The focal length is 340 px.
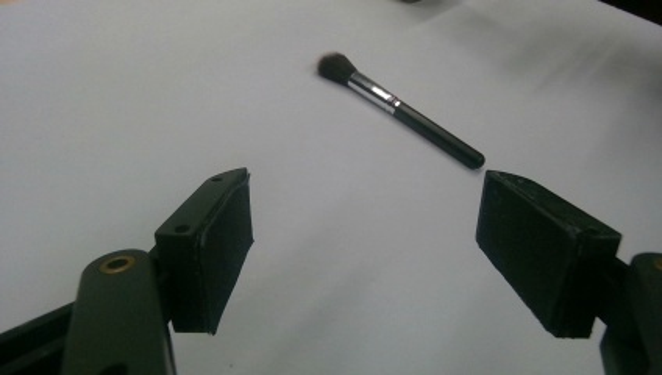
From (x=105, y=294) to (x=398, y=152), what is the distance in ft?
0.69

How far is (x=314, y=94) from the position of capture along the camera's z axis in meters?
0.27

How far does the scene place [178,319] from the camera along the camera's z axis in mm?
74

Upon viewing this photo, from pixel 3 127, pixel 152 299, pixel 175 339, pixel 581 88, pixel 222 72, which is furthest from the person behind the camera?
pixel 581 88

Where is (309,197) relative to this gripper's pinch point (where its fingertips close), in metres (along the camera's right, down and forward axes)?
(-0.023, 0.004, 0.100)

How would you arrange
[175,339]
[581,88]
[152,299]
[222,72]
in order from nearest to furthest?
[152,299], [175,339], [222,72], [581,88]

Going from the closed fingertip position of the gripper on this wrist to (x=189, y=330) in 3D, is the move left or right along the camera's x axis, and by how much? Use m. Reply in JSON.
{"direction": "left", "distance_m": 0.041}

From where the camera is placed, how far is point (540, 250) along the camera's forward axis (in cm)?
7.5

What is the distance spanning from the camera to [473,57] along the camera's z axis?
338mm

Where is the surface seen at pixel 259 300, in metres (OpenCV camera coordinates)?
(-0.036, 0.057, 0.170)

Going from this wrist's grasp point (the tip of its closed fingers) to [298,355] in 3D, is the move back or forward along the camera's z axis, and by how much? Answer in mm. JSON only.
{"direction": "forward", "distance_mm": 47}

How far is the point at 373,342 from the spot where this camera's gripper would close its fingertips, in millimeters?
94

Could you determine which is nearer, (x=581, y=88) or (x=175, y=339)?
(x=175, y=339)

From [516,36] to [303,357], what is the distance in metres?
0.40

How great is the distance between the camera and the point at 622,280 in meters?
0.06

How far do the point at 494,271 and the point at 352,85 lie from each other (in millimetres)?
172

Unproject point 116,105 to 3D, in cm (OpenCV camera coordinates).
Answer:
(-14.9, -5.7, 23.3)

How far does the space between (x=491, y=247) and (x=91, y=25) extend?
34.4 centimetres

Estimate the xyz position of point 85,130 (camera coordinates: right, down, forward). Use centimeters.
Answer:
(-15.8, -3.7, 21.6)

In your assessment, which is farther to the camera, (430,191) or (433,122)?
(433,122)

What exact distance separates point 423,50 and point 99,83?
28.0cm

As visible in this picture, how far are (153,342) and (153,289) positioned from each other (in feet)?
0.04

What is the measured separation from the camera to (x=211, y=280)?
0.247 feet

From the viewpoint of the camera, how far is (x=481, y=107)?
293 mm

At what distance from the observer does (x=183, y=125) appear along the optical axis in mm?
231

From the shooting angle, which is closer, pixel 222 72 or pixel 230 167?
pixel 230 167

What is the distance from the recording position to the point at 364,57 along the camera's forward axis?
312 mm
